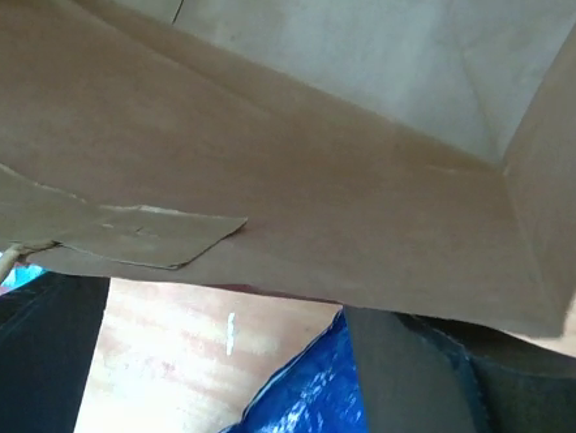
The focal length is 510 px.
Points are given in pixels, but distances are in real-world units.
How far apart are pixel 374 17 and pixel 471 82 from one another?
0.240 feet

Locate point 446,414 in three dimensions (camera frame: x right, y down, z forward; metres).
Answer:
(0.023, 0.029, 0.078)

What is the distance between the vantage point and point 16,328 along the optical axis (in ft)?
0.286

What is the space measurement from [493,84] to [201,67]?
0.183 metres

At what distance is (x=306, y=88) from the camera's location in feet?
1.108

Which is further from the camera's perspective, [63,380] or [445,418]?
[63,380]

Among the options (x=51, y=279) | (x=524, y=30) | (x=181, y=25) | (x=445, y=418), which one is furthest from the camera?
(x=181, y=25)

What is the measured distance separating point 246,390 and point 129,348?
86mm

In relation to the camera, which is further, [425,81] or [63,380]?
[425,81]

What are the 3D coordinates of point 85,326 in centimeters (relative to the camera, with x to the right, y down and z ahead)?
(-5.2, 2.8, 12.6)

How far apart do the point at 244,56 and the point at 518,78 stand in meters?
0.174

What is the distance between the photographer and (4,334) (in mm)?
83

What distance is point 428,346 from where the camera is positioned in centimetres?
8.5

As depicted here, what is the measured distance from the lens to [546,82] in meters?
0.302

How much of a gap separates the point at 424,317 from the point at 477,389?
1.10 inches

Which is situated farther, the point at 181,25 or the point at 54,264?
the point at 181,25

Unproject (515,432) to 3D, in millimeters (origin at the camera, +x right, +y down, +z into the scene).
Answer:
(26, 24, 60)

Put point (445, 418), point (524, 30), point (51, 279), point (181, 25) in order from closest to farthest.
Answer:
point (445, 418), point (51, 279), point (524, 30), point (181, 25)

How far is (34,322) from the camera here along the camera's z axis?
95 millimetres

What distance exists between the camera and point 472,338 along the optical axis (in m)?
0.086

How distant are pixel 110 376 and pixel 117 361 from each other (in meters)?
0.011

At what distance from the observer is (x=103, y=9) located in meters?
0.332

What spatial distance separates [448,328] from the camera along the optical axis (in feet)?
0.299
